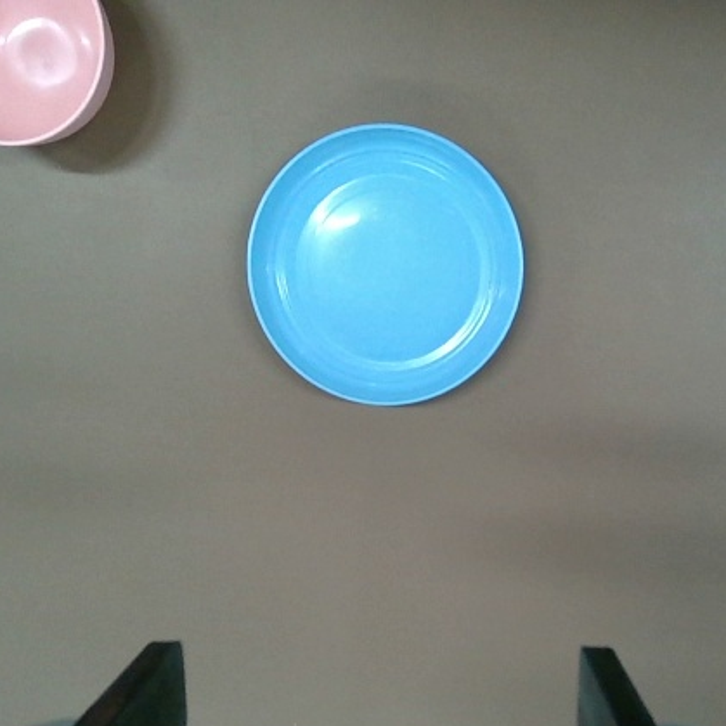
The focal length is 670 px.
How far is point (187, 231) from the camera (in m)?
0.50
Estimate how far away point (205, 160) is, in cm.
48.9
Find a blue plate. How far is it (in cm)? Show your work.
Location: (385, 264)
Endpoints: (385, 125), (385, 406)
Span in pixels = 406 − 125 = 281 px
True span ≈ 20.0 cm
Distance = focal length × true span ÷ span in pixels = 670 × 20.0 ÷ 281 = 47.7 cm
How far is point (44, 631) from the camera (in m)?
0.57
